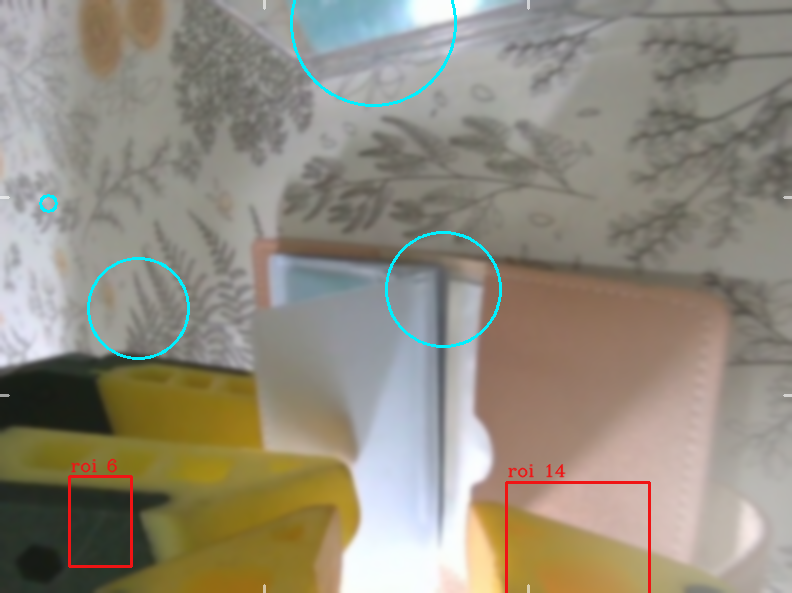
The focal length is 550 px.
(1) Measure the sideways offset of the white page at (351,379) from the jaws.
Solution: left by 0.4 inches
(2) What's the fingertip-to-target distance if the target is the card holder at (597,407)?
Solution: roughly 2.1 inches
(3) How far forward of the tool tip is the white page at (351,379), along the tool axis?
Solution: roughly 1.5 inches
